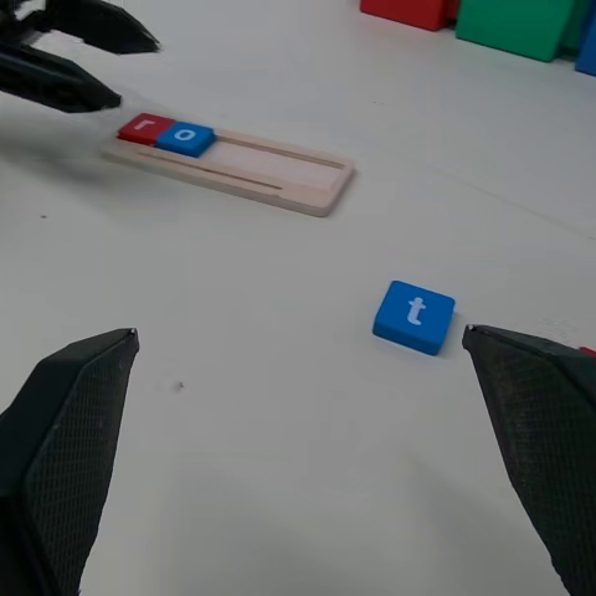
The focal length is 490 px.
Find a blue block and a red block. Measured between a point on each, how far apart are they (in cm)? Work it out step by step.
Blue block: pixel (415, 316), depth ≈ 22.1 cm
Red block: pixel (144, 127), depth ≈ 34.1 cm
Offset in the image plane ≈ 19.5 cm
Depth offset = 34.1 - 22.1 = 12.0 cm
Total distance = sqrt(offset in the image plane^2 + depth offset^2) = sqrt(19.5^2 + 12.0^2) = 22.9 cm
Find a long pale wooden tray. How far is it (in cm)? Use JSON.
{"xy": [297, 179], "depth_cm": 31.3}
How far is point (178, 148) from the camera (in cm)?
32.3
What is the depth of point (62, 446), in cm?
6.5
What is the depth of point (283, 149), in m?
0.329
